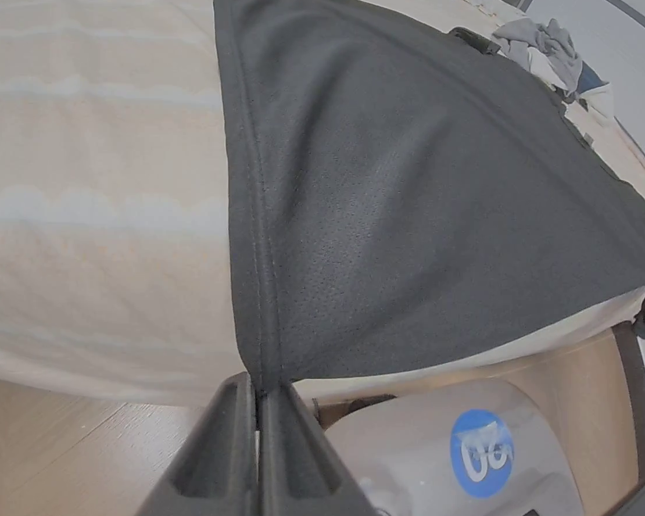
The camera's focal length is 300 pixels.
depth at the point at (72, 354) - 14.0 cm
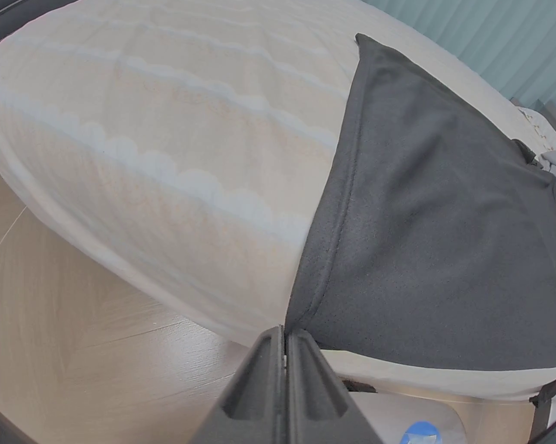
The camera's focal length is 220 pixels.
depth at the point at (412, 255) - 12.4 cm
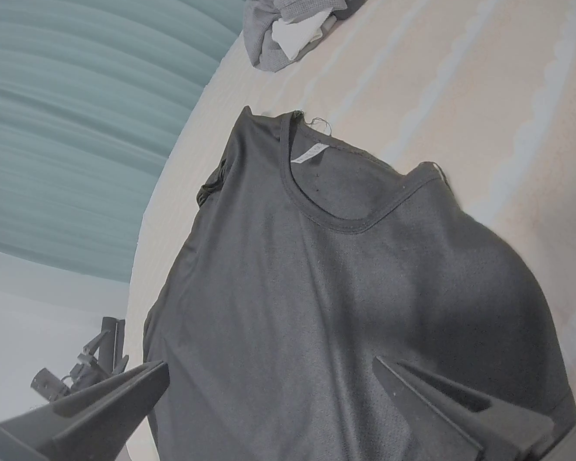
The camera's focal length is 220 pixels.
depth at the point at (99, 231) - 169.9 cm
